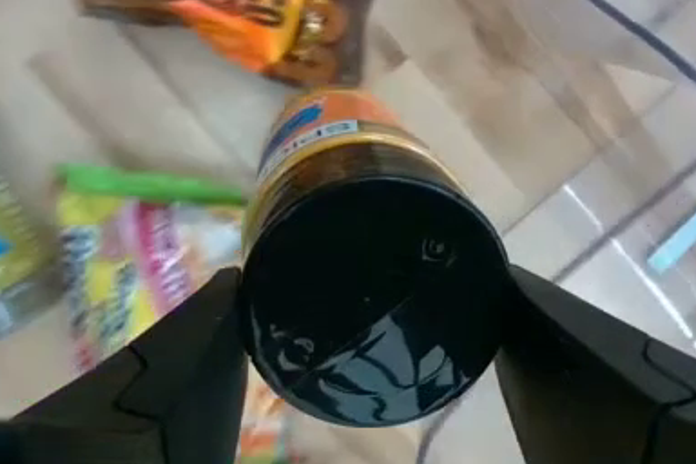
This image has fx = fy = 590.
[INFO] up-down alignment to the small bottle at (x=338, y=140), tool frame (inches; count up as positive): 1.1
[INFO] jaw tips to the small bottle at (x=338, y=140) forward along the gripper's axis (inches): 0.6
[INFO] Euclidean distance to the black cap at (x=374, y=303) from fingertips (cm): 1.6
